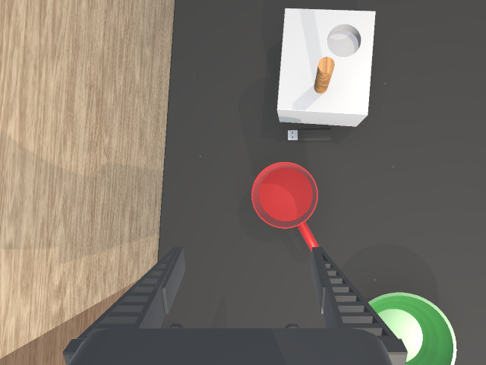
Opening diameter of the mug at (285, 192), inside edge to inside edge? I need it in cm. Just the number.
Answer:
7
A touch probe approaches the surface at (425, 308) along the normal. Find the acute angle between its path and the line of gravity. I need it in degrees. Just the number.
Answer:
48
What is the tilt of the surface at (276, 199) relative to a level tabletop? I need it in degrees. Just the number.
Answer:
0
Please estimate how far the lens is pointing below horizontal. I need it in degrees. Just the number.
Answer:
81
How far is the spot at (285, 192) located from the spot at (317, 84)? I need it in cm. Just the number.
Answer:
14
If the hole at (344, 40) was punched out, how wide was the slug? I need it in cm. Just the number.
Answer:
4
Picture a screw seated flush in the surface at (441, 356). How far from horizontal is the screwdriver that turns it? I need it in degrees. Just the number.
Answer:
43
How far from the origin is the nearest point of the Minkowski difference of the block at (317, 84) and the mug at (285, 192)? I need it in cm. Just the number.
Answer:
6
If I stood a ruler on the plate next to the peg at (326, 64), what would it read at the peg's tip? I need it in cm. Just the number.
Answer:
6
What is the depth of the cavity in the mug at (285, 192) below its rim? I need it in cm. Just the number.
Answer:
6
